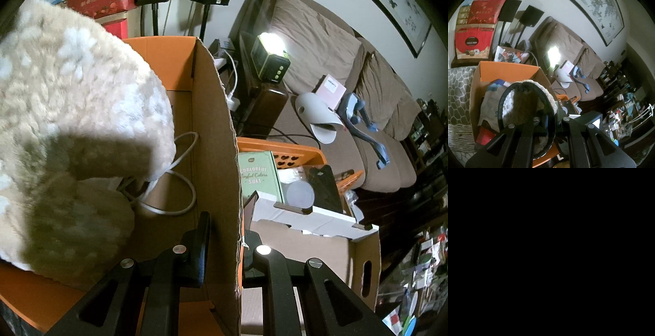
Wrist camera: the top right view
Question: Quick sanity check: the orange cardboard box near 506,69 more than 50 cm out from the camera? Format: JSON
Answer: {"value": false}

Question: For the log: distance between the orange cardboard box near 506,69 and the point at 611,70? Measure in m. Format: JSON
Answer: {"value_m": 3.071}

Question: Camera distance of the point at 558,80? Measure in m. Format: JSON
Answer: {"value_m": 0.806}

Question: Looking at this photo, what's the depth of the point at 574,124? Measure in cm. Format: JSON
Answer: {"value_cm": 6.7}

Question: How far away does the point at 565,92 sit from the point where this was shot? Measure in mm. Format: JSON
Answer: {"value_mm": 806}

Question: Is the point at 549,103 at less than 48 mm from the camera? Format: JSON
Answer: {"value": false}

